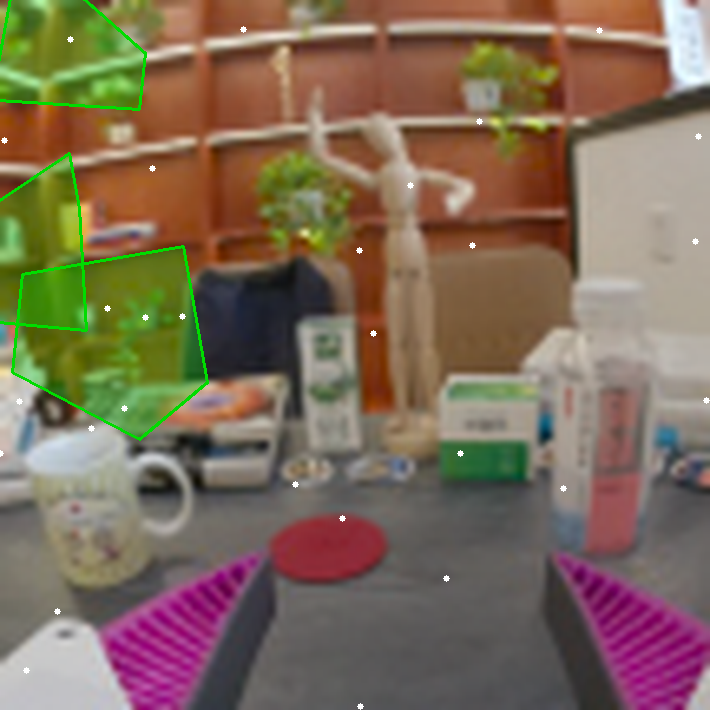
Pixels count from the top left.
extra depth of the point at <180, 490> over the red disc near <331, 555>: 12.6 cm
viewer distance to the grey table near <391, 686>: 29.1 cm
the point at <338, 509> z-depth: 50.2 cm
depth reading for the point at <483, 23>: 209.3 cm
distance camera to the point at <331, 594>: 38.4 cm
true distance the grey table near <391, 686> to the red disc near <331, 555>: 14.8 cm
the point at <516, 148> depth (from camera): 227.3 cm
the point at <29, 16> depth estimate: 200.2 cm
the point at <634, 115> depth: 99.1 cm
